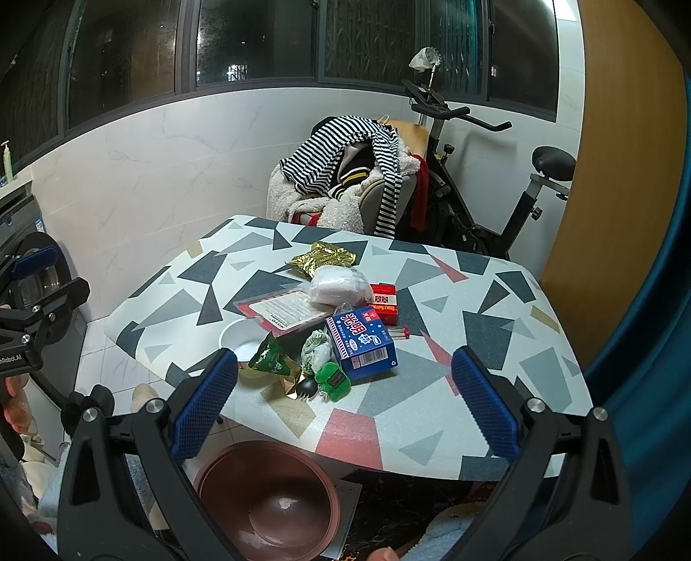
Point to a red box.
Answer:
(383, 302)

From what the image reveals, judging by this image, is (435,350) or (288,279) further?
(288,279)

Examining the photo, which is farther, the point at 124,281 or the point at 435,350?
the point at 124,281

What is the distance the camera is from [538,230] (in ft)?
3.41

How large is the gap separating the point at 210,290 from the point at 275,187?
0.75 metres

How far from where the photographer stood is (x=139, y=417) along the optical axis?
57mm

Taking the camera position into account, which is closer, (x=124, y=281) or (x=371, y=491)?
(x=371, y=491)

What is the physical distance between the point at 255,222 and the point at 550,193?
1272 millimetres

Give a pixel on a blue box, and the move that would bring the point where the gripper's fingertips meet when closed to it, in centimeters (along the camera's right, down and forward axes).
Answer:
(362, 343), offset (2.2, 5.9, 24.0)

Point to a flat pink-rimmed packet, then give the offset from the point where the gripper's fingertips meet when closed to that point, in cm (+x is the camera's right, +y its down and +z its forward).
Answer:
(283, 309), offset (-10.5, 1.8, 30.5)

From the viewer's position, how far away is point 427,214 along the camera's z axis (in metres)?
1.22

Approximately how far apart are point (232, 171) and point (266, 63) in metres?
0.66

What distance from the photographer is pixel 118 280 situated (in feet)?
3.44

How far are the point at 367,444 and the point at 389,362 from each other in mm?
124

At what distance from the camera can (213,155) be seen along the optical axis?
1052mm

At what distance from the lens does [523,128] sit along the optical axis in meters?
0.94

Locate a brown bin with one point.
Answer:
(268, 501)

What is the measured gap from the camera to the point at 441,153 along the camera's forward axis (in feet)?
4.61

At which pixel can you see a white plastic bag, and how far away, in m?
(341, 287), 0.448 m

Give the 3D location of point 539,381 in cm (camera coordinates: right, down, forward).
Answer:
(32.7, 17.8, 33.6)

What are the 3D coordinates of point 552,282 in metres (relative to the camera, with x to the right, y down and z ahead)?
(0.576, 0.017, 0.576)

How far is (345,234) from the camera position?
0.77 metres

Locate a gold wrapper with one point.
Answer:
(322, 259)
